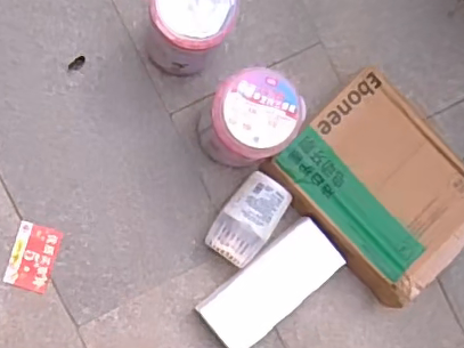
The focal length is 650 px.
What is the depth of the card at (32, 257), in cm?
106.4
